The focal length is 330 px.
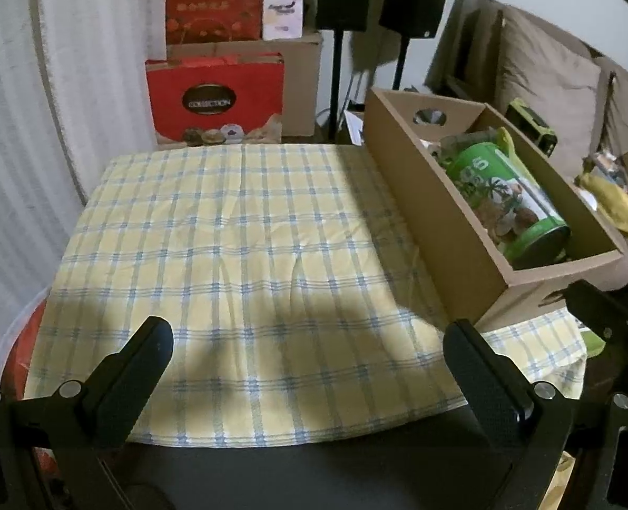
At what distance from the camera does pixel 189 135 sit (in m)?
0.664

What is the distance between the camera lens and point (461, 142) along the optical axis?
1.355 feet

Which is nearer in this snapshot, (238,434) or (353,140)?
(238,434)

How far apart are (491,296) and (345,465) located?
0.563 feet

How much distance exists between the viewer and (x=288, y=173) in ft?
1.380

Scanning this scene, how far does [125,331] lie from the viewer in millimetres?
255

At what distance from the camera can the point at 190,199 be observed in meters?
0.372

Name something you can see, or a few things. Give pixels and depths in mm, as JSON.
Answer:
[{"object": "green printed can", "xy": [510, 198], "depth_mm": 285}]

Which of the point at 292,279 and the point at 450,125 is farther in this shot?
the point at 450,125

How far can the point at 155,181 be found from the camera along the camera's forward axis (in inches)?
15.29

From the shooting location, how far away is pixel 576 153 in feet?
2.733

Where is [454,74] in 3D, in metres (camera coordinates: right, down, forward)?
(0.518, -0.642, 0.967)

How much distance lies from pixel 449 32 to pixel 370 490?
4.248ft

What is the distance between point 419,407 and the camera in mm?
234

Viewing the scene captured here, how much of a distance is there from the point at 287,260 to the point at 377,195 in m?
0.158

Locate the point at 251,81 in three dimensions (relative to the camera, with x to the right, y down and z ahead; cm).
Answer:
(-13.0, -35.7, 59.8)

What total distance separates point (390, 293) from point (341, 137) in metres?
0.601

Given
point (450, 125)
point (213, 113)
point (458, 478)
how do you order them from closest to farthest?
point (458, 478) → point (450, 125) → point (213, 113)
